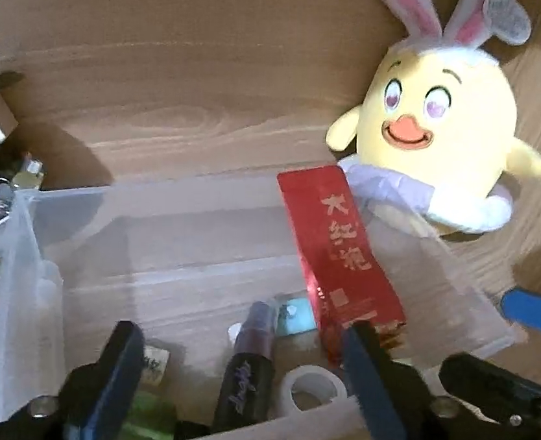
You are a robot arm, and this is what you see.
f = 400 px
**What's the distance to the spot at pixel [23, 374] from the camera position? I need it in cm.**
14.3 cm.

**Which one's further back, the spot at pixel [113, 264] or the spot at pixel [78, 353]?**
The spot at pixel [113, 264].

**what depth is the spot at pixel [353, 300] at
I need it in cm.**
24.1 cm.

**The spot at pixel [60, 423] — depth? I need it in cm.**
6.7 cm.

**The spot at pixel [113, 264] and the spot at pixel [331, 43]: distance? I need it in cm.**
27.3 cm.

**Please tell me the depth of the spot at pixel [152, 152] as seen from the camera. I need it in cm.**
34.4 cm.

